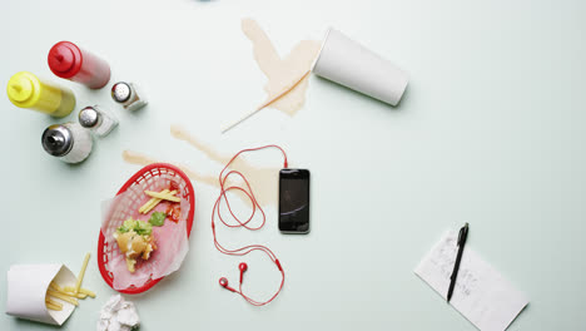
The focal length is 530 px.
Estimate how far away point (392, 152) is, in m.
0.94
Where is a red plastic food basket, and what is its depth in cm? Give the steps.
Location: (139, 181)
Edges: (108, 285), (177, 167)
Span in pixels = √((177 - 108)² + (285 - 167)²) = 137 px
Physical span ≈ 24.5 cm
Distance = focal length · physical span / span in pixels = 530 · 24.5 / 137 = 94.8 cm
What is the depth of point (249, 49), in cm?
95.7
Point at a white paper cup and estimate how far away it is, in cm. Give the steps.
Location: (359, 69)
Edges: (322, 49), (403, 90)
Span in pixels = √((403 - 322)² + (90 - 49)²) = 91 px
Physical span ≈ 15.6 cm
Distance = focal length · physical span / span in pixels = 530 · 15.6 / 91 = 90.9 cm
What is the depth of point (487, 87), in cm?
94.4
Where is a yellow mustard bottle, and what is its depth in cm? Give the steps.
Location: (40, 95)
Edges: (8, 83), (74, 107)
Span in pixels = √((74 - 8)² + (107 - 83)²) = 70 px
Physical span ≈ 12.1 cm
Distance = focal length · physical span / span in pixels = 530 · 12.1 / 70 = 91.6 cm
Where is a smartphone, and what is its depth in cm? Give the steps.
Location: (294, 201)
Edges: (293, 169), (294, 232)
Span in pixels = √((294 - 293)² + (232 - 169)²) = 63 px
Physical span ≈ 11.1 cm
Distance = focal length · physical span / span in pixels = 530 · 11.1 / 63 = 93.4 cm
